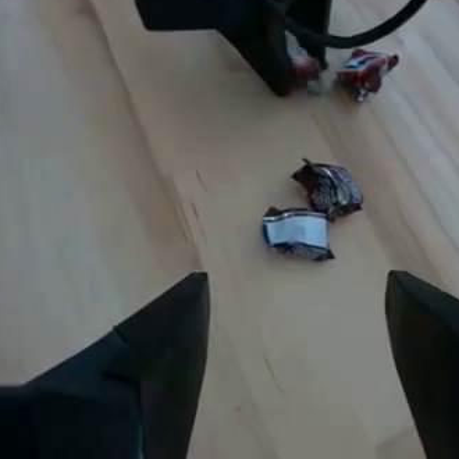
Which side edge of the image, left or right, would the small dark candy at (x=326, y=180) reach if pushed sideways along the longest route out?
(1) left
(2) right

1

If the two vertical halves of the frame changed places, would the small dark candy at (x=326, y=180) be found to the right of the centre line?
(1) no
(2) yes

1

